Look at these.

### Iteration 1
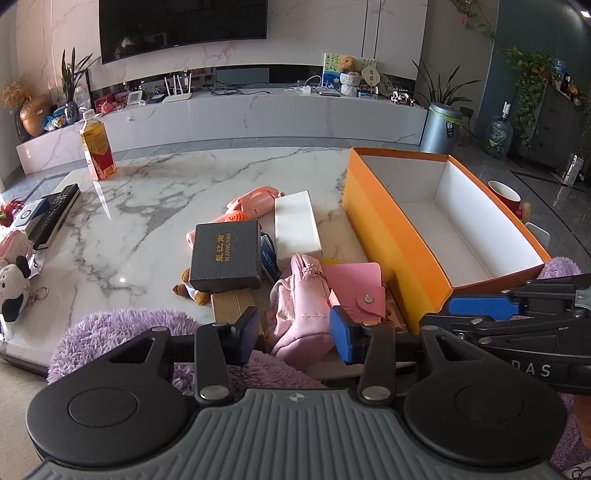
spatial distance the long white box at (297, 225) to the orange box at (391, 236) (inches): 5.2
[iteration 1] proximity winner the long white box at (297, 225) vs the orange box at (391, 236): orange box
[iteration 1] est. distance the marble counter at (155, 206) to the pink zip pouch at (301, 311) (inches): 15.2

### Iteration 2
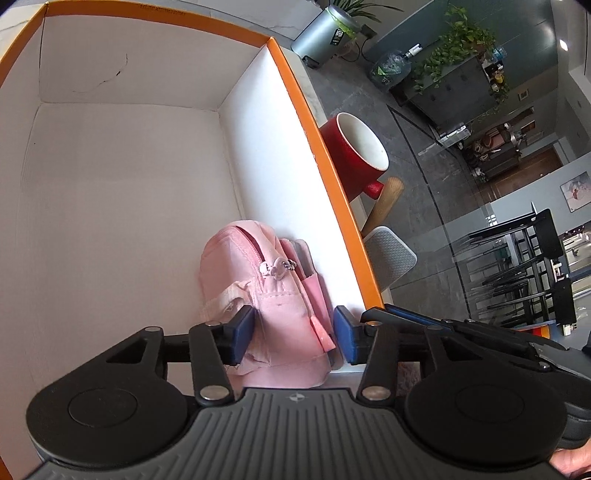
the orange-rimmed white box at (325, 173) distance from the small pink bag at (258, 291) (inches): 3.7
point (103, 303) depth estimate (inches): 6.3
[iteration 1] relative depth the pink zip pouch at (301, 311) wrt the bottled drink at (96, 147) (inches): -10.3
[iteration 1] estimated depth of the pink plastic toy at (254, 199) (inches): 17.5
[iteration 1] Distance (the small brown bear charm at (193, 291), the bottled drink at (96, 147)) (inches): 19.7
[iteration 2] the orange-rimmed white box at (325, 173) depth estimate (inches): 7.4
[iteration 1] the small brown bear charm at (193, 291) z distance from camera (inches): 11.5
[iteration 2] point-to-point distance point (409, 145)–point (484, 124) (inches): 92.8
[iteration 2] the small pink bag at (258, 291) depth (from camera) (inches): 5.9
